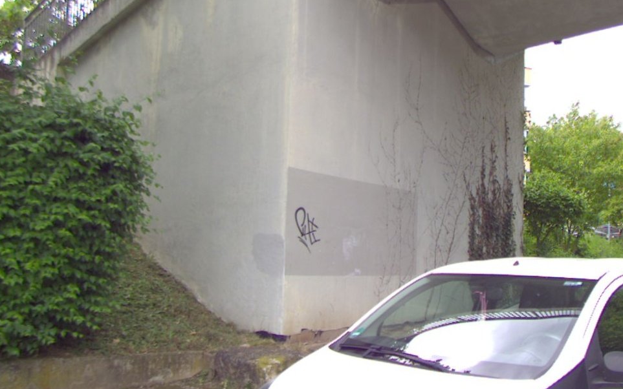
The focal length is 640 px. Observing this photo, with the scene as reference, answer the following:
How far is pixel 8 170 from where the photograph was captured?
5508 mm

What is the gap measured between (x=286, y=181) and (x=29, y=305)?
2.93 m

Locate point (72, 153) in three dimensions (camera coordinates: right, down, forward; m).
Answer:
(-2.11, -0.34, 5.84)

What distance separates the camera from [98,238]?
19.3ft

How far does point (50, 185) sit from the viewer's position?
566 cm

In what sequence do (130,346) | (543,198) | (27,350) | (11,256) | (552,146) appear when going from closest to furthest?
(11,256), (27,350), (130,346), (543,198), (552,146)

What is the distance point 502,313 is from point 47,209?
384cm

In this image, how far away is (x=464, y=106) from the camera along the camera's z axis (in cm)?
998

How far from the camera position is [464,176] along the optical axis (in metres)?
9.87

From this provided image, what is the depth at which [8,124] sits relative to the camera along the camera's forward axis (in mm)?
5751

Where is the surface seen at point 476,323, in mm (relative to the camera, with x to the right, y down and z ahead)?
(1150, 865, 4368)

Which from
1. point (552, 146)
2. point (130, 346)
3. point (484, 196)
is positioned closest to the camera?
point (130, 346)

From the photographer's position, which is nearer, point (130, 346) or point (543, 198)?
point (130, 346)

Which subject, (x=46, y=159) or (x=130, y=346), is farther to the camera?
(x=130, y=346)

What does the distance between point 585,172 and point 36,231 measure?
12.4 metres

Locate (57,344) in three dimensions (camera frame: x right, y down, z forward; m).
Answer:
(-2.41, 1.38, 6.13)

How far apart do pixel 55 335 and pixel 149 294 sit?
6.13 ft

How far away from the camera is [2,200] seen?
5.46 meters

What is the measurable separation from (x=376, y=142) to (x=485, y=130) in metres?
2.81

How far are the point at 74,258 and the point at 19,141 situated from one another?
1077 mm

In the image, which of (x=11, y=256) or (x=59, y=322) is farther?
(x=59, y=322)

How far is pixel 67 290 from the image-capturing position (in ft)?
18.6

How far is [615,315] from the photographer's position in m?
3.58
